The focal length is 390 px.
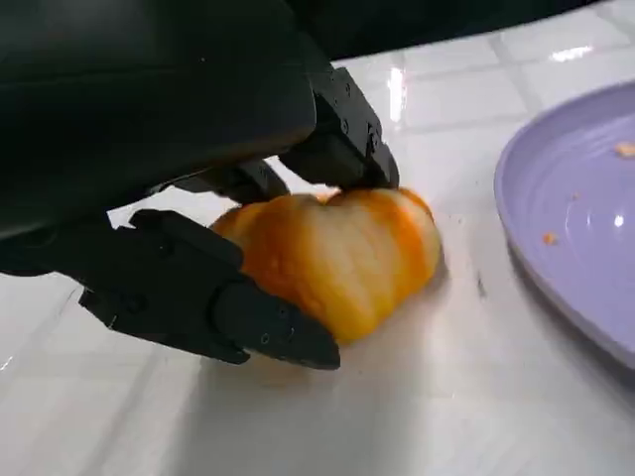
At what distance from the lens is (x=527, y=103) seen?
262 millimetres

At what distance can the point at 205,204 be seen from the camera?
25.9 cm

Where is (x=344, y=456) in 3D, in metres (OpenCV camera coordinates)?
(0.007, 0.069, 0.122)

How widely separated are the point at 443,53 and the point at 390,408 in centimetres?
34.6

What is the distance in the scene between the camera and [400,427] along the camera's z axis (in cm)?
12.5

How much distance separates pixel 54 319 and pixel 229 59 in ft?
0.652

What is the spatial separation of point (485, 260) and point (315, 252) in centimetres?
8.4

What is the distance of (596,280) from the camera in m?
0.145

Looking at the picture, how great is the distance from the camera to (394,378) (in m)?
0.138

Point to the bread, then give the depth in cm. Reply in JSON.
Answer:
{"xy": [342, 254], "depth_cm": 13.2}

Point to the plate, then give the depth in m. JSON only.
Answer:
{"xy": [586, 217], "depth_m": 0.169}

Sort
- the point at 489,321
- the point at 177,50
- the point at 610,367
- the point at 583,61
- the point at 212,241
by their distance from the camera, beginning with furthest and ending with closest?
the point at 583,61 → the point at 489,321 → the point at 610,367 → the point at 212,241 → the point at 177,50

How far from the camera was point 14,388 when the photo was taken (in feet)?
0.577

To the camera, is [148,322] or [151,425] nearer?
[148,322]

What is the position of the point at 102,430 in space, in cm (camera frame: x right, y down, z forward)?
(-8.5, 7.4, 14.9)

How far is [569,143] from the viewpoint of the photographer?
0.192 m

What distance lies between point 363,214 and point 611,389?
0.312 ft

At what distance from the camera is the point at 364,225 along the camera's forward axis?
0.458 feet

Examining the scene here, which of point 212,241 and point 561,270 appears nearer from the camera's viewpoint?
point 212,241
